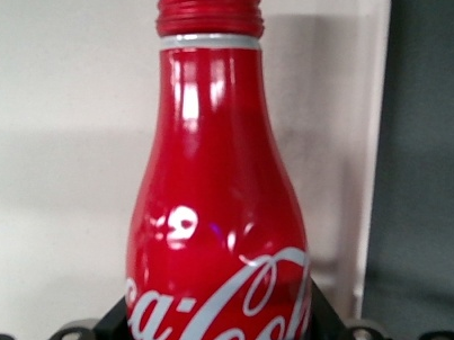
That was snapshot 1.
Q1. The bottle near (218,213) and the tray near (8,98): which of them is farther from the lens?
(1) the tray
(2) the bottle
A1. 1

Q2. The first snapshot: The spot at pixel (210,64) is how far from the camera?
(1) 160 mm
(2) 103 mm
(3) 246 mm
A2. 2

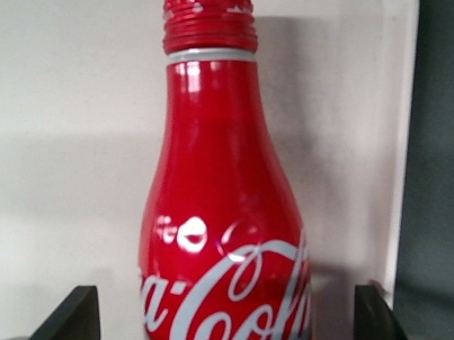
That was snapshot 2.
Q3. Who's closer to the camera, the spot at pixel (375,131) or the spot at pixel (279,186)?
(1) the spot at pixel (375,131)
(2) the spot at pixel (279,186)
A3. 2

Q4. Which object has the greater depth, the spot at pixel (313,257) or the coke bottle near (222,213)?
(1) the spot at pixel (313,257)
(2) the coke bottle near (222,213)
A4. 1

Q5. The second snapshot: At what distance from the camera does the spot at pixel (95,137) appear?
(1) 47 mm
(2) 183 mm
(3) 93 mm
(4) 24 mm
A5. 2

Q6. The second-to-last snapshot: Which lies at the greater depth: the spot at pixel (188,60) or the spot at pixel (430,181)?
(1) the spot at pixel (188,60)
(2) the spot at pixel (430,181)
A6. 2

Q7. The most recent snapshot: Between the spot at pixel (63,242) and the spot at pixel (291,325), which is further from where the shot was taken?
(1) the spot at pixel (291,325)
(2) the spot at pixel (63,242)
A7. 2

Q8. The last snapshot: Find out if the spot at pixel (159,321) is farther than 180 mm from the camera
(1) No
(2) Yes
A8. 1

